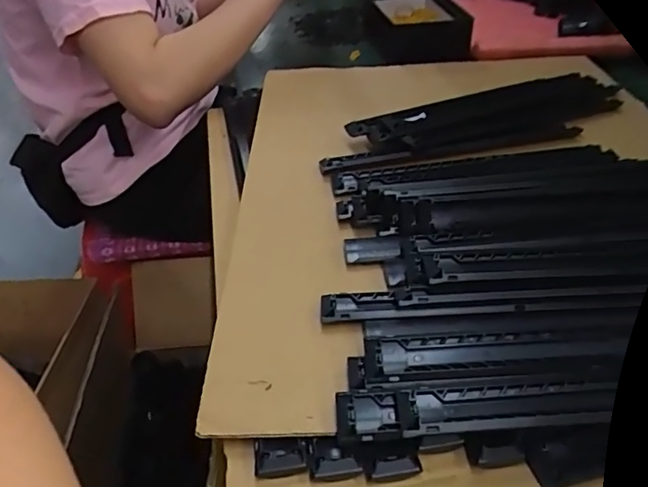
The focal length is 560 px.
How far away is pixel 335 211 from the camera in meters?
0.431

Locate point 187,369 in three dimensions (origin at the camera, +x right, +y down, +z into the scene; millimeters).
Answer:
(-215, 199, 883)

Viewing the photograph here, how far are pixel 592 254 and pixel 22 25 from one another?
70.4cm

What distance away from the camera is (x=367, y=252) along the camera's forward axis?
1.269ft

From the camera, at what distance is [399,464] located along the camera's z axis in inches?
10.52

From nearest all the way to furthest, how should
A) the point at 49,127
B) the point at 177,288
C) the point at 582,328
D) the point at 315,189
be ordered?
the point at 582,328, the point at 315,189, the point at 49,127, the point at 177,288

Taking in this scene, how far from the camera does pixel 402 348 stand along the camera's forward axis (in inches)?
11.80

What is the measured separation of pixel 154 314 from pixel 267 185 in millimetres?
475

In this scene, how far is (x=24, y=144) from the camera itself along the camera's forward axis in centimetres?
85.2

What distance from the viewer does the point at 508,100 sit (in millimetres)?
553

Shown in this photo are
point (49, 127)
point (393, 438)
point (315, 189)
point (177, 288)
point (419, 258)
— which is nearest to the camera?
point (393, 438)

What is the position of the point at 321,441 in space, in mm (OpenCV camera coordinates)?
(-1, 99, 280)

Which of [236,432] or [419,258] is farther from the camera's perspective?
[419,258]

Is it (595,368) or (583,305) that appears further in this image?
(583,305)

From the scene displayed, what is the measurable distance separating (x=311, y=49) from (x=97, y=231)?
1.424 ft

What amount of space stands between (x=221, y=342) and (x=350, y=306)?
8.0 cm

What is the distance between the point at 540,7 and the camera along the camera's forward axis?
85.0 cm

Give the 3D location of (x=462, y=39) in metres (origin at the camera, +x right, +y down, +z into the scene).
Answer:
(0.168, -0.248, 0.682)

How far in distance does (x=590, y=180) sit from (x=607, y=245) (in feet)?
0.176

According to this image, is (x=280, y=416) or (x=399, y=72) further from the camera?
(x=399, y=72)

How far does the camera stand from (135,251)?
33.34 inches

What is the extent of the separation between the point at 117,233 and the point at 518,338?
0.719 m

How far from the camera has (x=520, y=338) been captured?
11.76 inches
